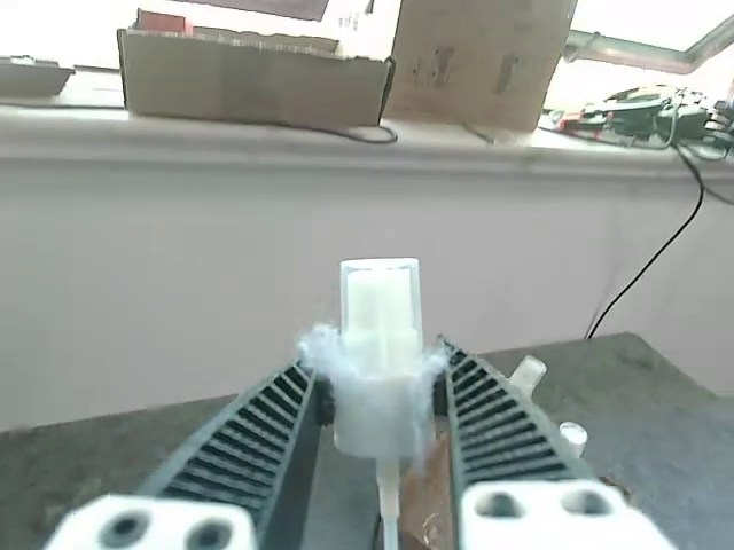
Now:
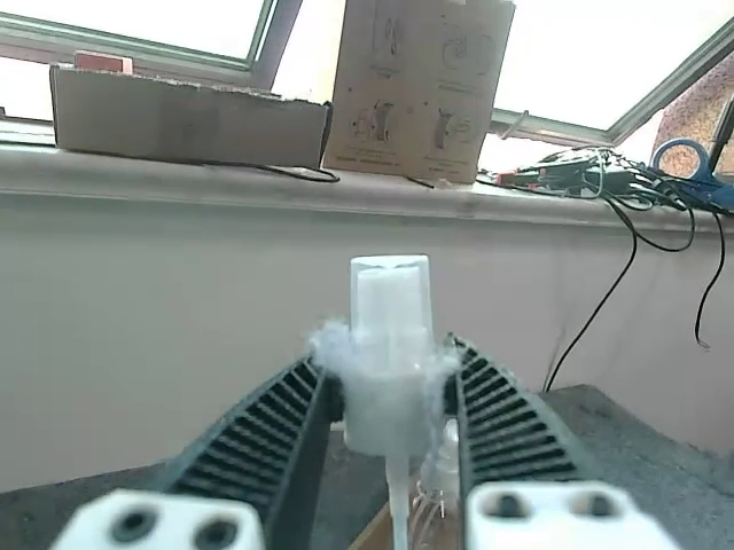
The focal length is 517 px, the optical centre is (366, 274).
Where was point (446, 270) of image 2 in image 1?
[499, 222]
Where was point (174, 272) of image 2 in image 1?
[235, 225]
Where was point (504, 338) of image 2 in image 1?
[551, 287]
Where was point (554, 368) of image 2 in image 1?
[599, 316]
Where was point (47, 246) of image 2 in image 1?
[119, 202]
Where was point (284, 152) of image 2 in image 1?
[344, 113]
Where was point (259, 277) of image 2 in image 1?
[314, 230]
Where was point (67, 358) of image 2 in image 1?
[140, 303]
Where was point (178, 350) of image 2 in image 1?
[239, 296]
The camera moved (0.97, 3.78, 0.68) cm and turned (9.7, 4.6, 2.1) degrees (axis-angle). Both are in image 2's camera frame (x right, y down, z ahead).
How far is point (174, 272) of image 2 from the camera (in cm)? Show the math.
Match in image 1: (235, 225)
Lens distortion: small
Without the rotation = (235, 225) rotated by (-9.7, -4.6, -2.1) degrees = (190, 318)
Parallax in y = 318 - 272 = 46 px
Pixels from centre = 318 - 274 = 44 px
Depth = (focal length · move down - pixels from centre · move ahead) / parallax = (517 · 3.78 - 44 · 0.68) / 46 = (1954.26 - 29.92) / 46 = 1924.34 / 46 = 41.8 cm
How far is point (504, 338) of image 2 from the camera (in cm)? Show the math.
Match in image 1: (551, 287)
Lens distortion: small
Without the rotation = (551, 287) rotated by (-9.7, -4.6, -2.1) degrees = (510, 368)
Parallax in y = 368 - 338 = 30 px
Pixels from centre = 368 - 274 = 94 px
Depth = (focal length · move down - pixels from centre · move ahead) / parallax = (517 · 3.78 - 94 · 0.68) / 30 = (1954.26 - 63.92) / 30 = 1890.34 / 30 = 63.0 cm
